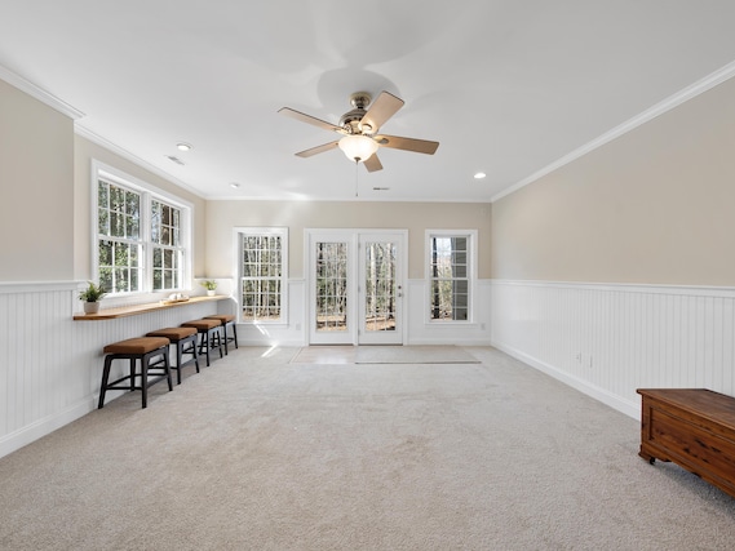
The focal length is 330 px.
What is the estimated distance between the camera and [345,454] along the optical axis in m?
2.30

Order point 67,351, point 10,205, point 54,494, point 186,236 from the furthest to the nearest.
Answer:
point 186,236 → point 67,351 → point 10,205 → point 54,494

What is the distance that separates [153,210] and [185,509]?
392 cm

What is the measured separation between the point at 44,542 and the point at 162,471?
60 cm

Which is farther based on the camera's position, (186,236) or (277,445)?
(186,236)

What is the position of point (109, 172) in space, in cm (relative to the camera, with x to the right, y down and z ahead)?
(-274, -110, 346)

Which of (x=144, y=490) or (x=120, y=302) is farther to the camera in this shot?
(x=120, y=302)

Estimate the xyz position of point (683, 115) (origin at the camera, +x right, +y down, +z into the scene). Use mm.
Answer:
(2396, -1215, 2556)

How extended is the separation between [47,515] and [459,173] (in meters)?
4.81

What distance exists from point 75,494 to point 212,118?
111 inches

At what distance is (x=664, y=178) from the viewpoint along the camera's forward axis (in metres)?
2.73

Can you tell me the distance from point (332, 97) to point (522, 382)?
3.59m

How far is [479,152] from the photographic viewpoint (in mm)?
3739

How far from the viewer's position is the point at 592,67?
2.19m

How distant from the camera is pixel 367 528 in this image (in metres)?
1.64

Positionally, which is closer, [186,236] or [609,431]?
[609,431]

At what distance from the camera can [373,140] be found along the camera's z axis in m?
2.44

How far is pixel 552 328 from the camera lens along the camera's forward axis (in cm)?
417

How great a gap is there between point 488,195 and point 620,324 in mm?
3228

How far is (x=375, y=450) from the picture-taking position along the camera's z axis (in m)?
2.35

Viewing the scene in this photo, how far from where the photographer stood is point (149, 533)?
1572 mm

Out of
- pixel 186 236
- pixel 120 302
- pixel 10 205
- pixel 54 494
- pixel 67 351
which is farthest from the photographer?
pixel 186 236

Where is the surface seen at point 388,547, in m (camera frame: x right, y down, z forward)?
(0.09, 1.25, 1.52)
